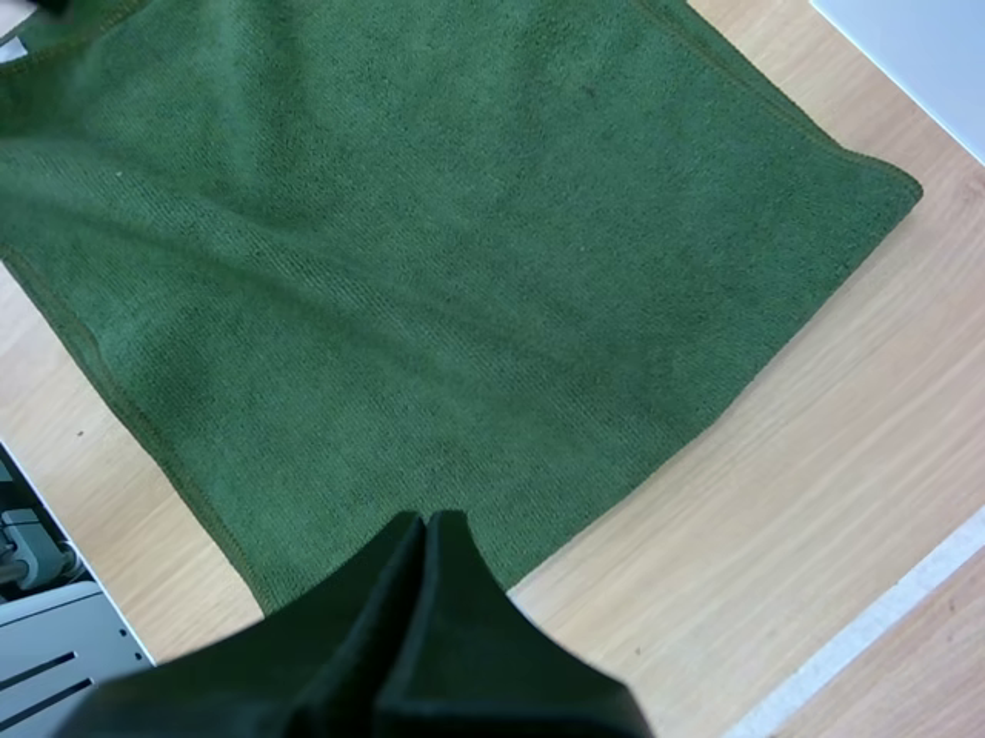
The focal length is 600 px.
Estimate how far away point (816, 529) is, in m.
0.262
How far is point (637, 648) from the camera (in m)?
0.262
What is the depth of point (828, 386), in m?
0.269
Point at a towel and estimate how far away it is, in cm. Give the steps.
Pixel: (433, 262)
Opposite edges: (36, 305), (821, 305)
Span in pixels = 821 - 36 = 785 px
Actual span ≈ 38.2 cm
Depth = focal length · actual span / span in pixels = 600 · 38.2 / 785 = 29.2 cm
